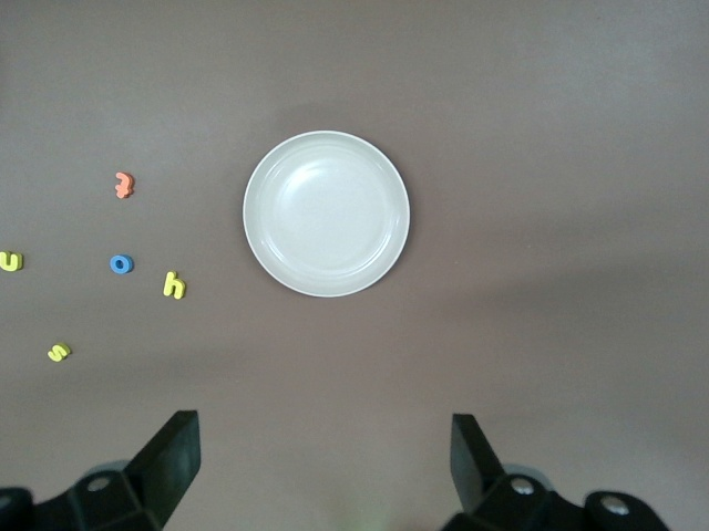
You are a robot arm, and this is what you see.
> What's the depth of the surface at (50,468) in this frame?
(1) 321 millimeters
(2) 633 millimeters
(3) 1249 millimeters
2
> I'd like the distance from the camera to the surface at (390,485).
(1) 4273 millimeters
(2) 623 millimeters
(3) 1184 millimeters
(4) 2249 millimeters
2
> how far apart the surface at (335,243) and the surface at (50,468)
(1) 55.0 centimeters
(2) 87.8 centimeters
1
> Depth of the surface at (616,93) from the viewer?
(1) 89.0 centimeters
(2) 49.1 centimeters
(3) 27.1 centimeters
2
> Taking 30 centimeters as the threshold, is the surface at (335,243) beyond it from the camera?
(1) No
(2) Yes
2
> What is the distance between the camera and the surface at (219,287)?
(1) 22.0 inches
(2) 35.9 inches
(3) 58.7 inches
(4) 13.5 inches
1
